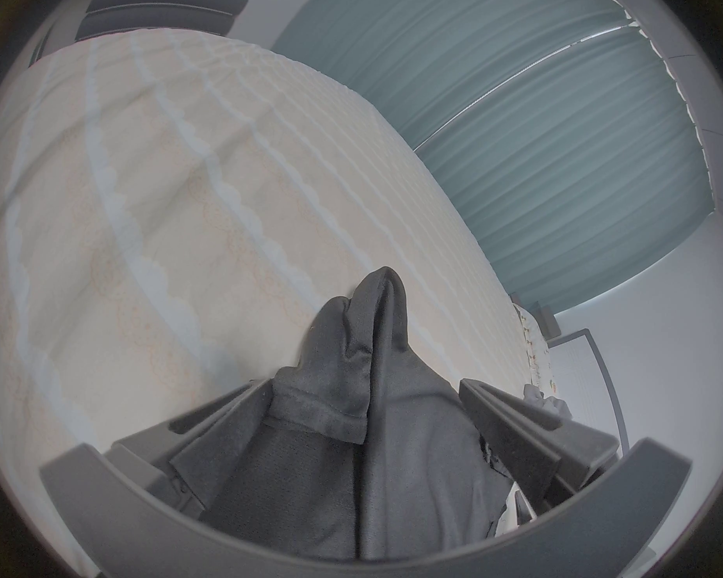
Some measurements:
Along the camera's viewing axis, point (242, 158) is 5.6 in out.
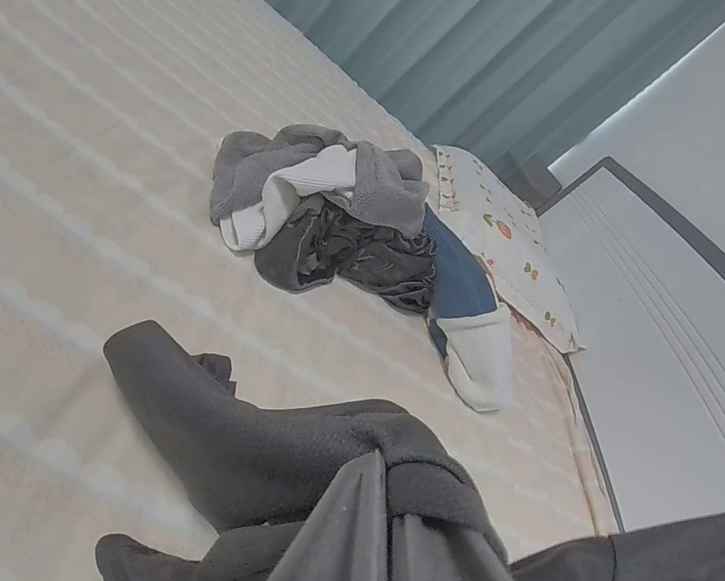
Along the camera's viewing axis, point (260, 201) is 15.4 in out.
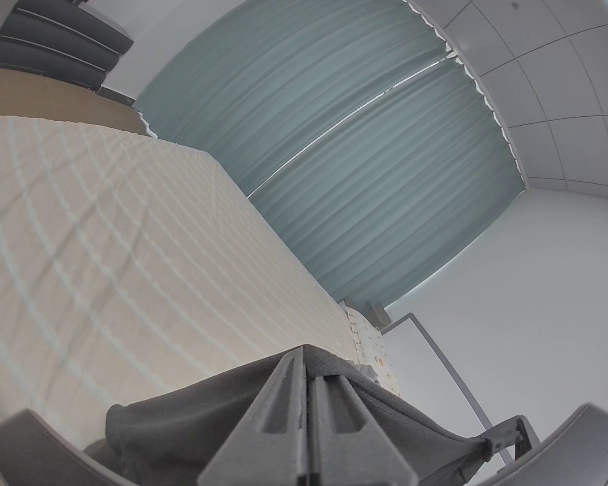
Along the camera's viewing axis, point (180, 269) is 17.9 in out.
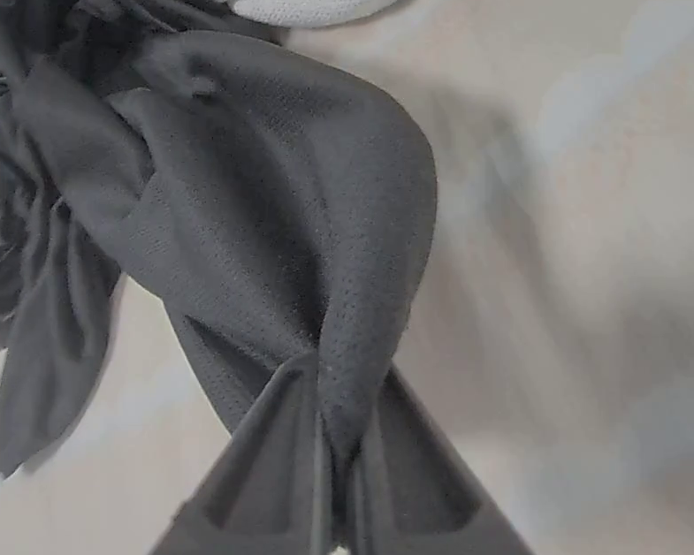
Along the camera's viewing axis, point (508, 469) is 4.1 in out.
